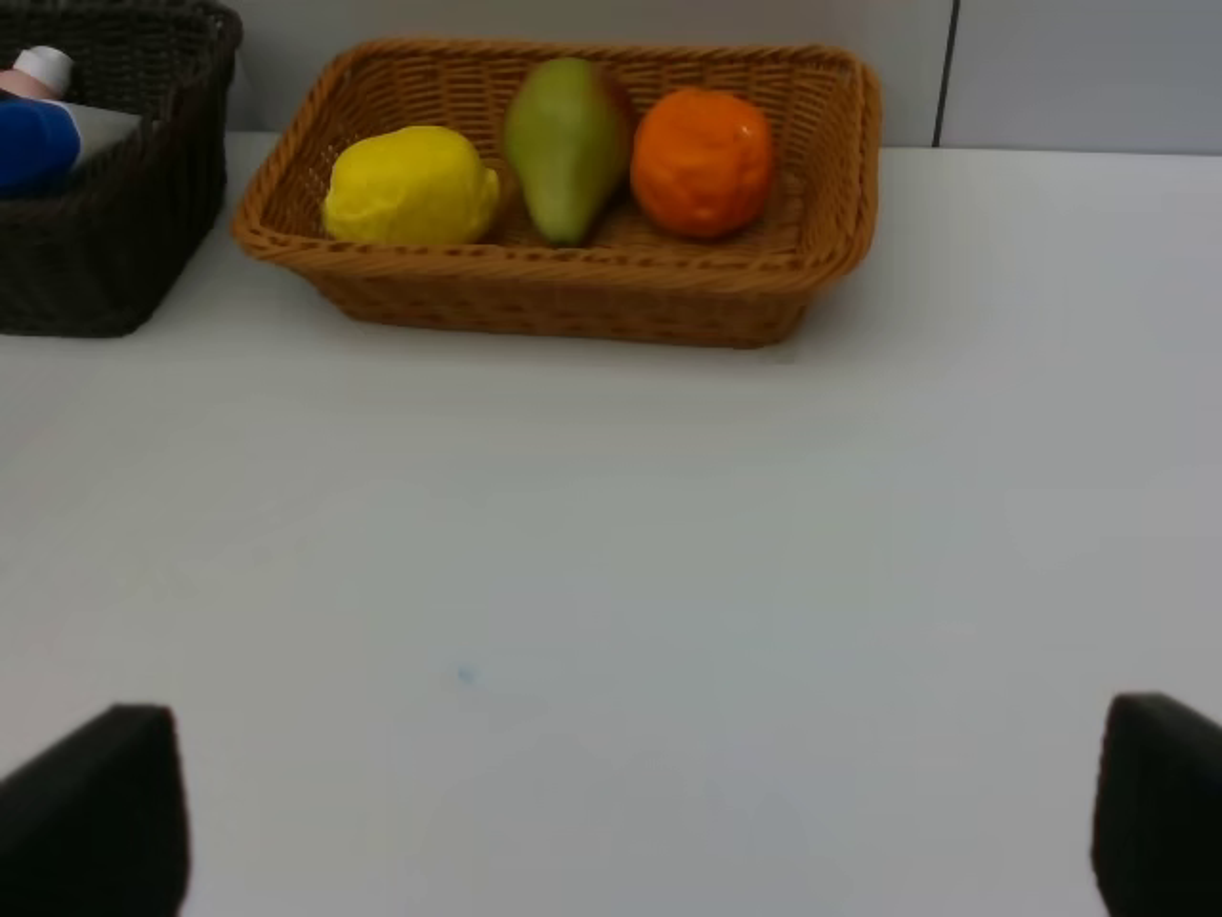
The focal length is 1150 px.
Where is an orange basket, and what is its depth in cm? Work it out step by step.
Location: (573, 306)
Edges: (250, 185), (878, 199)
Size in the image = sqrt((878 - 250)^2 + (199 - 185)^2) = 628 px
Real size: about 29.9 cm
Distance = focal length * real size / size in the image = 1150 * 29.9 / 628 = 54.8 cm
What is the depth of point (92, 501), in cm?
52.7
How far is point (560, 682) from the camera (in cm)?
44.0
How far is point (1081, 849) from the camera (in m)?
0.380
